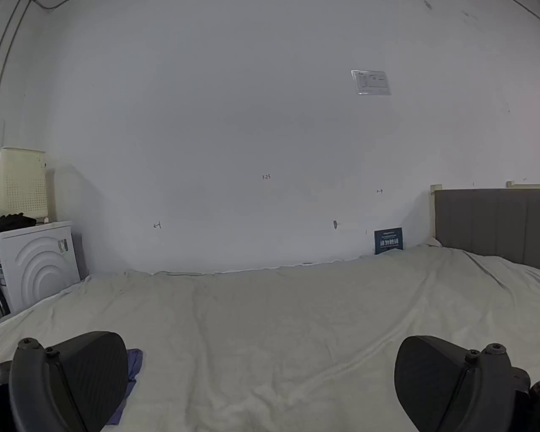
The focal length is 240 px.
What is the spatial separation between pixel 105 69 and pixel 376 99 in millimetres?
1750

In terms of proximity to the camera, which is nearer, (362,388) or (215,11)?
(362,388)

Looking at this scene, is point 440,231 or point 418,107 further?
point 418,107

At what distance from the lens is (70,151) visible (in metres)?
1.234

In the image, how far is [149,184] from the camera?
1.237 meters

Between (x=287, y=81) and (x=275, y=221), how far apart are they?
2.525ft

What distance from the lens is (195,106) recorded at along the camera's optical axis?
47.17 inches

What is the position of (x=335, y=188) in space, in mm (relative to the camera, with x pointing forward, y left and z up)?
(1221, -341, 145)

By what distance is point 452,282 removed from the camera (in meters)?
0.623

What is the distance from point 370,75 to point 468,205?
88.9cm

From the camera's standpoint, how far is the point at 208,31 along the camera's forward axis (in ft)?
3.780

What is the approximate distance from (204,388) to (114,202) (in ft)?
4.189

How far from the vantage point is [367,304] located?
0.634 metres

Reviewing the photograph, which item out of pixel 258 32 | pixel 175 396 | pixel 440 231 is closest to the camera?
pixel 175 396

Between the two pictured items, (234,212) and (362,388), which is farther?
(234,212)

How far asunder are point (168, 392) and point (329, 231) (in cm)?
105.3

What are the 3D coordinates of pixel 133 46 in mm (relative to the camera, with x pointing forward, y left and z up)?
(1162, 900, 1138)

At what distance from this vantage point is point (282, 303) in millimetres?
724

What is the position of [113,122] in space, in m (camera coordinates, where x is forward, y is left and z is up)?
(1.212, 0.972, 0.585)

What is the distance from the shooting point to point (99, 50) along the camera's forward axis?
3.818 feet

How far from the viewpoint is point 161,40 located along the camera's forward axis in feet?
3.800

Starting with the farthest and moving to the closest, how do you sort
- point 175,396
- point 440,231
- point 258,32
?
1. point 258,32
2. point 440,231
3. point 175,396

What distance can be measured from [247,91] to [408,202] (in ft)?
3.562
